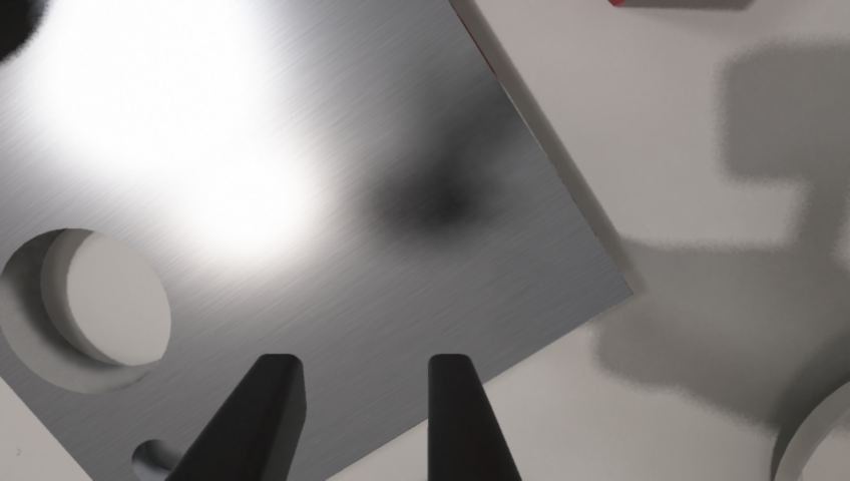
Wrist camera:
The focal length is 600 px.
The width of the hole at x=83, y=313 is 5.4 centimeters.
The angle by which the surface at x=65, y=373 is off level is 90 deg.
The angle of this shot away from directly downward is 13 deg.
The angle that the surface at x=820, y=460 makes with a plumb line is 90 deg.
